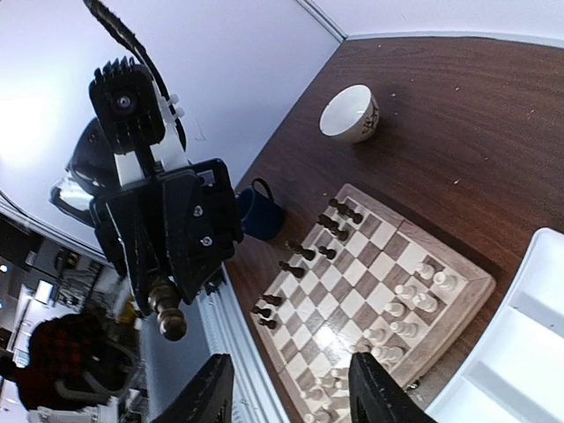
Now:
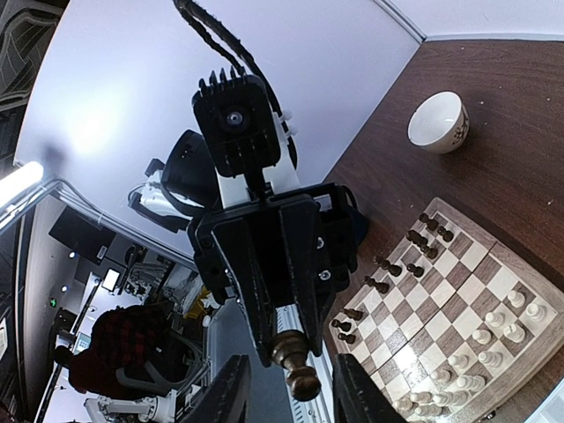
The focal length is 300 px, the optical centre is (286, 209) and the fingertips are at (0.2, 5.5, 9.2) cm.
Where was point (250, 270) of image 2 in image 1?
[134, 232]
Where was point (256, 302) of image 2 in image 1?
[136, 258]
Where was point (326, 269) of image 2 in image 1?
[207, 235]
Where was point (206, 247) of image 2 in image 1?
[103, 219]
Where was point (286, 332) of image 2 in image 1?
[160, 281]
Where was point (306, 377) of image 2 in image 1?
[172, 316]
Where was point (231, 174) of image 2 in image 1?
[122, 151]
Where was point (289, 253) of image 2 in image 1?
[166, 217]
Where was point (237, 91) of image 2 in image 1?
[125, 78]
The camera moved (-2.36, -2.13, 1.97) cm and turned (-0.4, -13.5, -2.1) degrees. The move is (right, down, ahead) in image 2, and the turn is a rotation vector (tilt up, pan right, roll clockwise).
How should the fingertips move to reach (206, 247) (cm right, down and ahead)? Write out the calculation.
Match in image 1: (103, 219)
Lens distortion: significant, but it mostly cancels in the depth
Corrected for the turn = (103, 219) rotated by (0.4, 13.5, 2.1) degrees = (189, 211)
Shift in y = 211 - 247 = -36 px
Pixels from centre = 211 - 209 = 2 px
Depth = (focal length * move down - pixels from centre * move ahead) / shift = (300 * (-2.13) - 2 * 1.97) / (-36) = (-639 - 3.94) / (-36) = -642.94 / (-36) = 17.9 cm
Right of the camera = (x - centre x) * depth / focal length = (206 - 286) * 17.9 / 300 = -4.8 cm
Down from the camera = (y - centre y) * depth / focal length = (247 - 209) * 17.9 / 300 = 2.3 cm
Offset = (right, down, depth) - fingertips = (-4.8, 2.3, 17.9) - (0.2, 5.5, 9.2) = (-5.0, -3.2, 8.7) cm
Between the fingers? no
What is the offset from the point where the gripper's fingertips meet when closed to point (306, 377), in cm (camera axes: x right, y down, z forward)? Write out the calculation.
Match in image 1: (172, 316)
Lens distortion: too large to triangulate
Depth ≈ 9.3 cm
Right of the camera ≈ 0.7 cm
Down from the camera ≈ 5.8 cm
Offset = (right, down, depth) - fingertips = (0.7, 5.8, 9.3) - (0.2, 5.5, 9.2) = (0.5, 0.3, 0.1) cm
Between the fingers? yes
